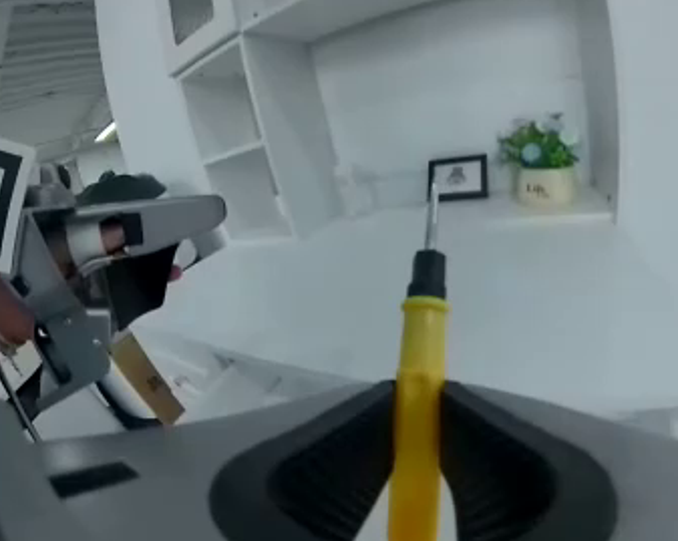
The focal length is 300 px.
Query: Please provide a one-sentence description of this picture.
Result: A gripper with black fingers holds a yellow screwdriver with a metal shaft in front of a white shelving unit that displays a small framed picture and a potted plant, while another mechanical device is visible on the left.
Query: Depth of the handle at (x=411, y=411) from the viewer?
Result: 0.105 m.
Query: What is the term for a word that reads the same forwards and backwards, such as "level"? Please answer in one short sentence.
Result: Such a word is called a palindrome.
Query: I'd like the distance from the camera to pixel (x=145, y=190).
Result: 1.053 m.
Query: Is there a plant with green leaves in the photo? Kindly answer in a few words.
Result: Yes, there is.
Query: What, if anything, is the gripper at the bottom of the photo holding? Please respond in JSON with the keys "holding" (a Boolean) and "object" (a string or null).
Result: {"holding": true, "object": "yellow screwdriver"}
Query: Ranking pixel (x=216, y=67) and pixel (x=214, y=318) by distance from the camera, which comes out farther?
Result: Pixel (x=216, y=67).
